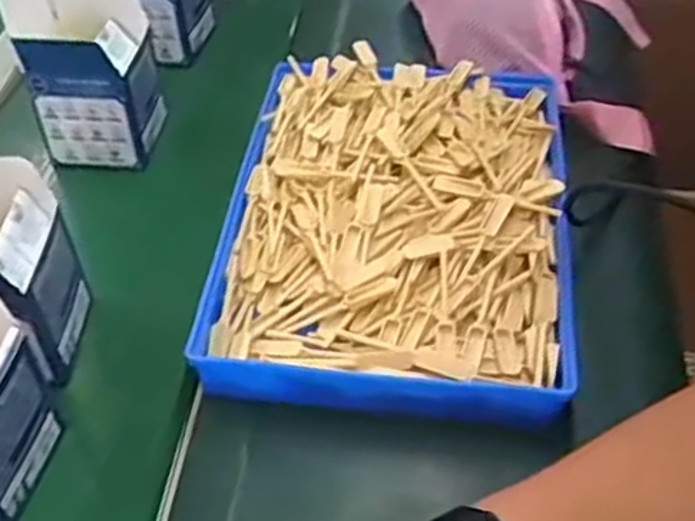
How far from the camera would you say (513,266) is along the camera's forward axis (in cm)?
59.4

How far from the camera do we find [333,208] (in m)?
0.62

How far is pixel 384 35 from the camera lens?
0.98 meters

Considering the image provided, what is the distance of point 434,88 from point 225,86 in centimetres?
23.7

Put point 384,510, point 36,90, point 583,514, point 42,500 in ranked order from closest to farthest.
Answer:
point 583,514 → point 384,510 → point 42,500 → point 36,90

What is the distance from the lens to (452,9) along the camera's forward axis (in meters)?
0.79

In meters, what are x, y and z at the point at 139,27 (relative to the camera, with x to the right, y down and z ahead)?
(-0.168, -0.188, 0.704)

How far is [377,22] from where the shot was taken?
973 mm

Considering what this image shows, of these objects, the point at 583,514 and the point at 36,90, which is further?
the point at 36,90

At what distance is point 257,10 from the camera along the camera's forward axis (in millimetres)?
919

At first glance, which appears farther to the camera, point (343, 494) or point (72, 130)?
point (72, 130)

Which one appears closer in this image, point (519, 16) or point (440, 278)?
point (440, 278)

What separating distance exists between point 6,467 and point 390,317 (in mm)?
245

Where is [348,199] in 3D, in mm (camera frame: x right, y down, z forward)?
(1, -44, 629)

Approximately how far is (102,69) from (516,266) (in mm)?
332

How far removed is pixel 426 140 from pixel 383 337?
0.16 metres

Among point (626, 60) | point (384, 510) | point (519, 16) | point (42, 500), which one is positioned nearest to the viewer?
point (384, 510)

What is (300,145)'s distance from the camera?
667 mm

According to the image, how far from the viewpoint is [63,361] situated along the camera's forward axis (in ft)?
1.84

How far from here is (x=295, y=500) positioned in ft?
1.64

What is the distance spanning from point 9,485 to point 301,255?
0.23 m

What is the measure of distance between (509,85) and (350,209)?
203 millimetres

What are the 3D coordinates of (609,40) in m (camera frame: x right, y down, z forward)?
(0.321, -0.269, 1.075)
